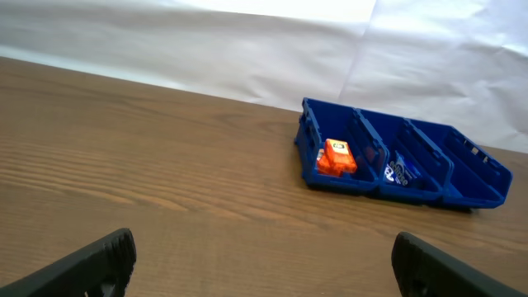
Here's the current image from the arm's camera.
gripper nearer the blue packet at <404, 176> vs the orange box at <338, 153>: The orange box.
